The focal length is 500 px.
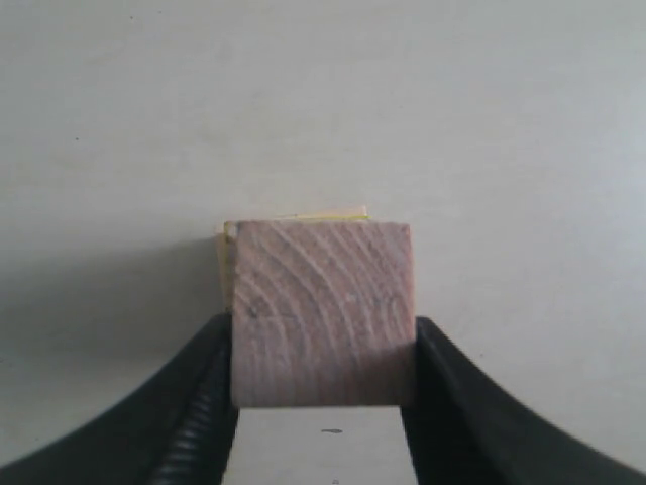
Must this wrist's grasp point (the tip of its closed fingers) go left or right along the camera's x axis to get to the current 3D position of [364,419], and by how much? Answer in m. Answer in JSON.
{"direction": "right", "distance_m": 0.028}

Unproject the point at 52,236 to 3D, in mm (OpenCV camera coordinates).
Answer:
(-168, 11, 314)

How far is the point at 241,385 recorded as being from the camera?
103mm

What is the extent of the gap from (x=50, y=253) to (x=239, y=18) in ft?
0.644

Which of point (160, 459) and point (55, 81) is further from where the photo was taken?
point (55, 81)

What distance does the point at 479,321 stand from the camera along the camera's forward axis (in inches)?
13.76

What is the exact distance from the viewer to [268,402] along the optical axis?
0.103 meters

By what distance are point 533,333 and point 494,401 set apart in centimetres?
30.3

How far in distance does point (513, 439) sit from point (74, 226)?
1.009ft

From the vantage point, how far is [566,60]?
14.71 inches

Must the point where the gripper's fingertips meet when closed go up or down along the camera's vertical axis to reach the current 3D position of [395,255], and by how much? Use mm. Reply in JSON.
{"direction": "up", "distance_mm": 24}

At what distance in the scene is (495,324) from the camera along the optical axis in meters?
0.351

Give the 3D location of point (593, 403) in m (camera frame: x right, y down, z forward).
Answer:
(0.193, 0.130, 0.357)

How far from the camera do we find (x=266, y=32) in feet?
1.127

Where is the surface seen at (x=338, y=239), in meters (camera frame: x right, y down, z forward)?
(0.004, 0.004, 0.111)

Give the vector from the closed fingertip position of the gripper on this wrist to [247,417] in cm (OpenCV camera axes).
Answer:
(-4.9, 9.6, 20.3)

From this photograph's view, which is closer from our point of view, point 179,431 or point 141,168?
point 179,431

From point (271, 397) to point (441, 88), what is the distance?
0.303m

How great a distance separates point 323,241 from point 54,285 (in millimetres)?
264

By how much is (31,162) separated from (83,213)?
0.045m

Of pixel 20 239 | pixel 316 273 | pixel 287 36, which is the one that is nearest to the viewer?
pixel 316 273

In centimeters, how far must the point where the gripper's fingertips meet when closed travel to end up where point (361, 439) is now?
24.2

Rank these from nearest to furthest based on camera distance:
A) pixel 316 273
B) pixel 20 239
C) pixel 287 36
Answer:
pixel 316 273 < pixel 20 239 < pixel 287 36

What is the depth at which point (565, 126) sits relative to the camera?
370 millimetres

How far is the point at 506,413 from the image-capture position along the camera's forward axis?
7.8cm

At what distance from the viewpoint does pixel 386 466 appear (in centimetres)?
33.3
